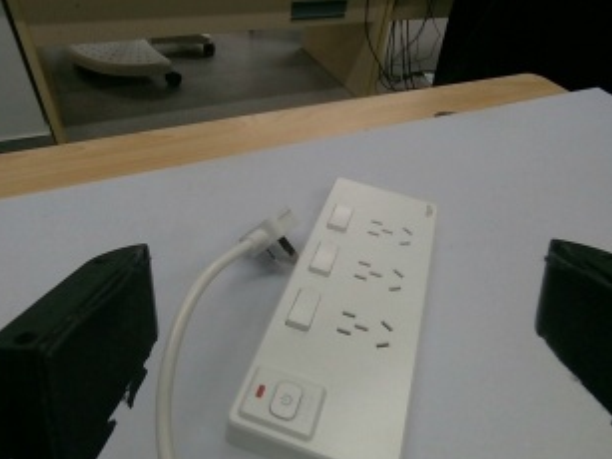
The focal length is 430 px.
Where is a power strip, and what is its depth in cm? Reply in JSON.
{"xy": [323, 400], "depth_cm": 22.0}
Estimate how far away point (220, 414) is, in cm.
23.5
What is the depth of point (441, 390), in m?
0.257
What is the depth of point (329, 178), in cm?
39.4
